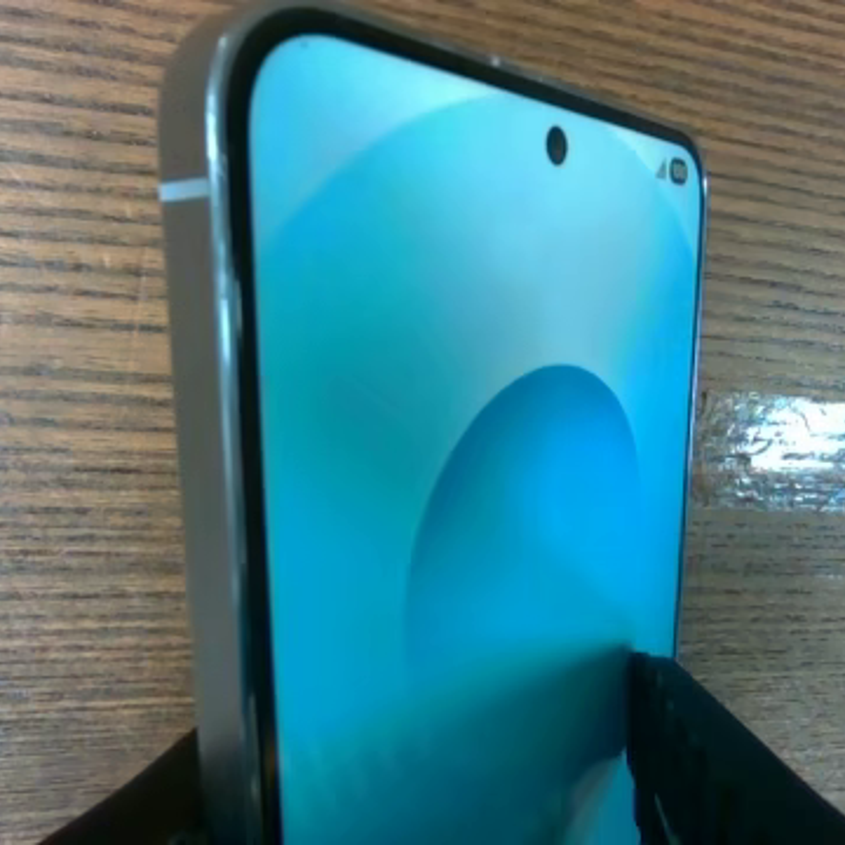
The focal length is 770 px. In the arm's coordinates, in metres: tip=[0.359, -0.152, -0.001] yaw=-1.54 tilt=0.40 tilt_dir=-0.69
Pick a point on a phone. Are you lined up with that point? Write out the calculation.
Phone: at (435, 214)
Going straight down, the gripper lands at: (479, 694)
Offset right in the image: about -0.008 m
Offset up in the image: about 0.056 m
Image right, in the arm's axes = (cos(yaw), sin(yaw)) = (cos(-1.54), sin(-1.54)) = (0.031, -1.000)
Image up, in the arm's axes = (-sin(yaw), cos(yaw)) = (1.000, 0.031)
Move = offset right * image right + offset up * image up = -0.008 * (0.031, -1.000) + 0.056 * (1.000, 0.031) = (0.056, 0.010) m
Target = tip + move = (0.359, -0.152) + (0.056, 0.010) = (0.415, -0.142) m
Length of the move = sqrt(0.056^2 + 0.010^2) = 0.057 m
Lined up (within 0.02 m)? 0.057 >= 0.02, so no
